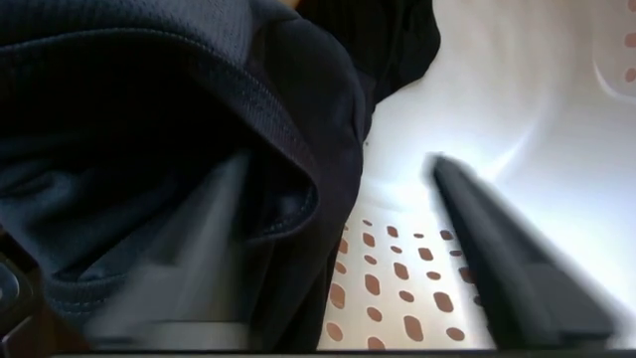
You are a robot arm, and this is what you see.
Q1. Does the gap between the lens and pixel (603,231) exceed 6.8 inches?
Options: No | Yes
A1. Yes

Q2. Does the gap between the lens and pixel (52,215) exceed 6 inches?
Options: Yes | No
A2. No

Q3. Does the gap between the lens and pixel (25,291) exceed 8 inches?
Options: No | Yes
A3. Yes

